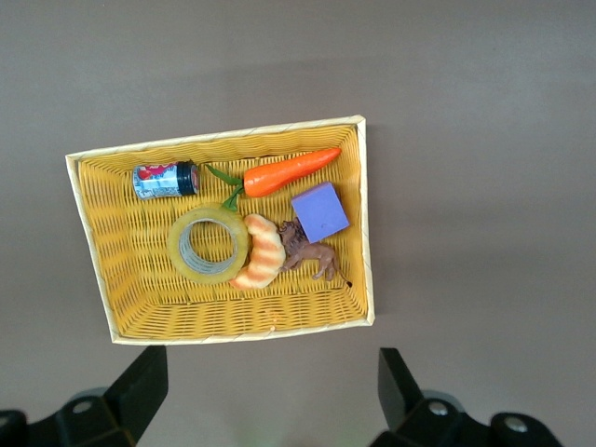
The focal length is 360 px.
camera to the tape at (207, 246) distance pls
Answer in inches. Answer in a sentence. Along the camera's viewing axis, the tape at (207, 246) is 21.8in out.
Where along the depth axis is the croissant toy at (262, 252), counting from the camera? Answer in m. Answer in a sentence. The camera is separated from the croissant toy at (262, 252) by 0.518m.
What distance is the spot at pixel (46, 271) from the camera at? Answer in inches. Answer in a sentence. Looking through the camera, the spot at pixel (46, 271) is about 22.3in away.
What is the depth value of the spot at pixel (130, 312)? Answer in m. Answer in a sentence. From the lens, the spot at pixel (130, 312) is about 0.553m away.
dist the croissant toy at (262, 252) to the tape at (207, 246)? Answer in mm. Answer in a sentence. The croissant toy at (262, 252) and the tape at (207, 246) are 96mm apart.
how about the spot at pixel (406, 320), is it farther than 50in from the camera No
